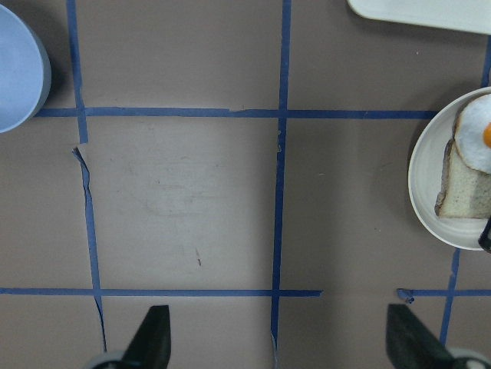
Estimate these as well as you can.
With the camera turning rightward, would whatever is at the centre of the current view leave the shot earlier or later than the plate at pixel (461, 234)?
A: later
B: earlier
B
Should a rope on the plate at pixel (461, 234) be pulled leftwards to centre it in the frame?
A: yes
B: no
A
